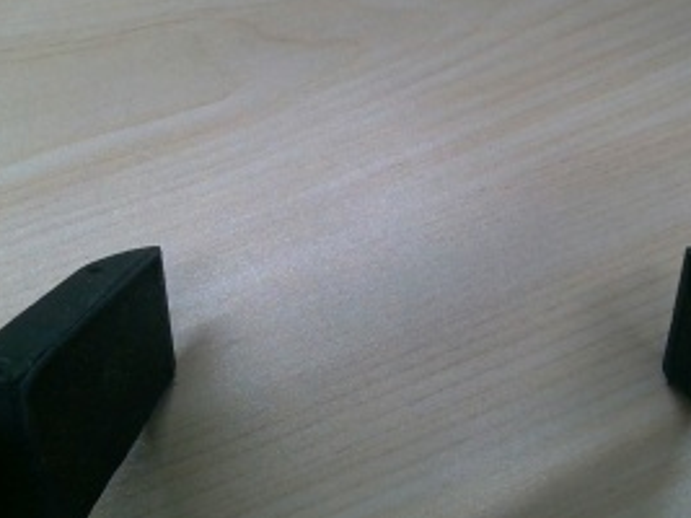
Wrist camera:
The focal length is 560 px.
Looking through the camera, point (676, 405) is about 100 mm away.
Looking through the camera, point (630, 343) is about 106 mm away.
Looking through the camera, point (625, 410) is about 100 mm away.
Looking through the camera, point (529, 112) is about 129 mm away.
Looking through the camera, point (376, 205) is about 118 mm away.
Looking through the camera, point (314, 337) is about 107 mm away.
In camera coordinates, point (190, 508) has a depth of 95 mm.
